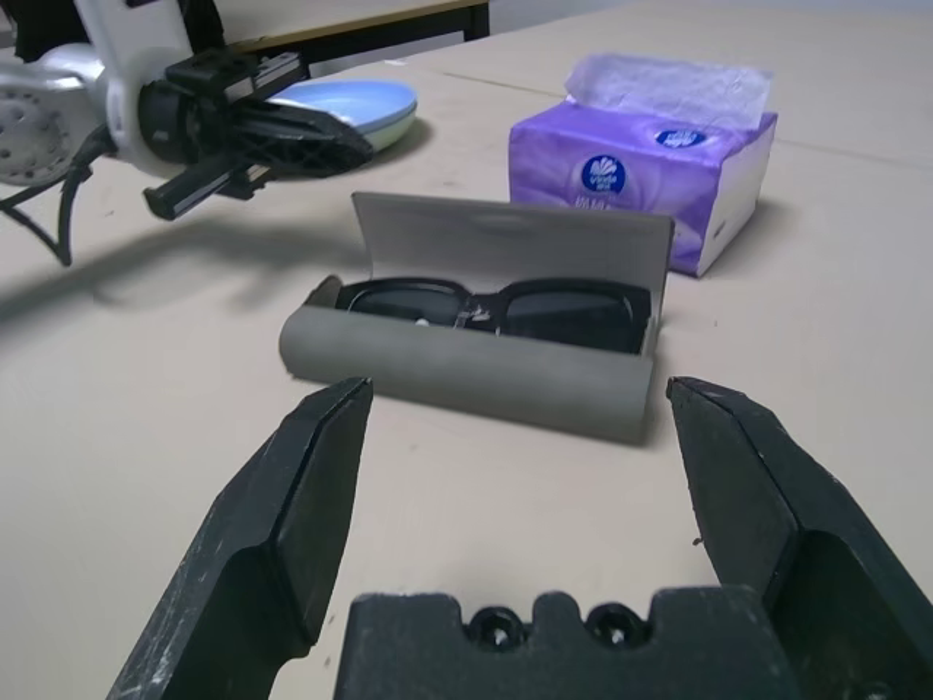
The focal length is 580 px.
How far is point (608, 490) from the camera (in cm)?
19.7
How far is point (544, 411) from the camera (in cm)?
21.8
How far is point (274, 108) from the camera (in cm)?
27.6
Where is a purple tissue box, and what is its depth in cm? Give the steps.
Pixel: (578, 156)
Edge pixels: (510, 182), (756, 195)
Apparent span = sqrt((756 - 510)^2 + (195 - 182)^2) = 246 px
Actual span ≈ 13.8 cm
Depth = focal length * actual span / apparent span = 580 * 13.8 / 246 = 32.5 cm
